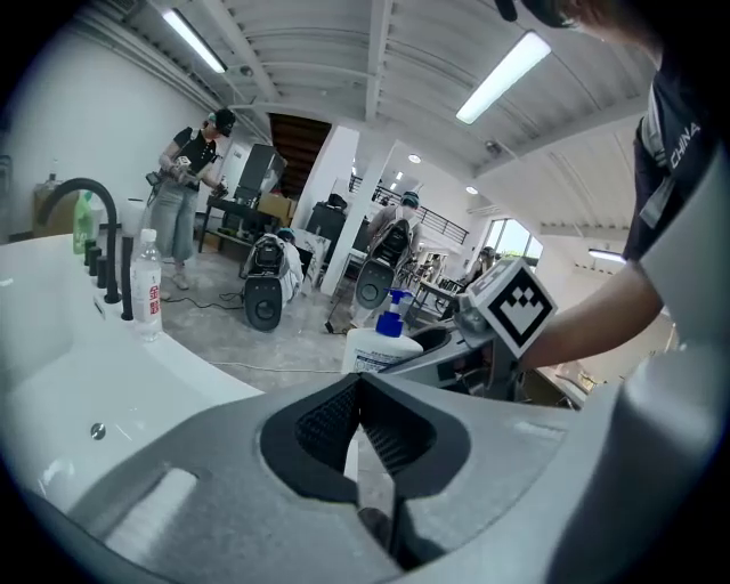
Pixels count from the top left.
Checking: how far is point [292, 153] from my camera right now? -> 2.99 m.
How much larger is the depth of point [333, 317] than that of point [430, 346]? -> 1.80 m.
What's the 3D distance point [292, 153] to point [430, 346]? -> 4.40 m.
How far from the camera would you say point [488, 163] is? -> 1.85 m.
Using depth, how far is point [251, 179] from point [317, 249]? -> 1.98 m.
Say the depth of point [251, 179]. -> 2.37 m.
